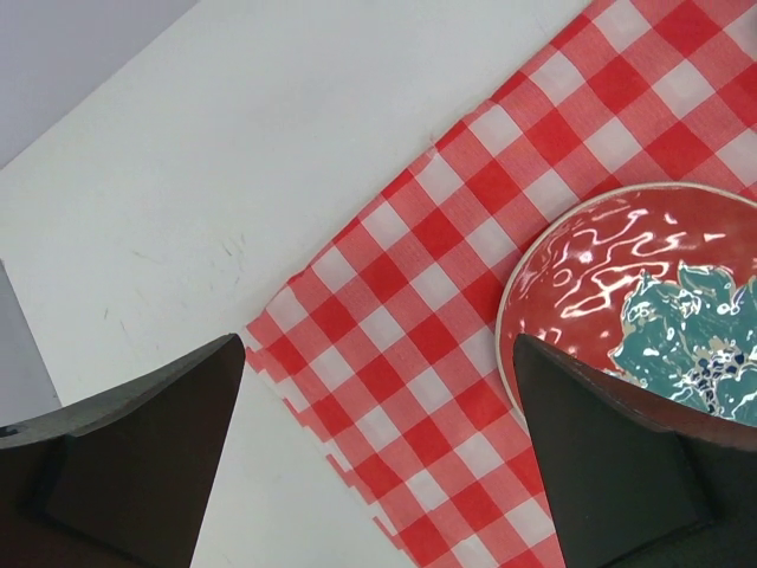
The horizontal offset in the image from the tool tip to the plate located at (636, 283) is 0.186 m to the right.
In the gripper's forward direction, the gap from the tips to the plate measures 0.134 m.
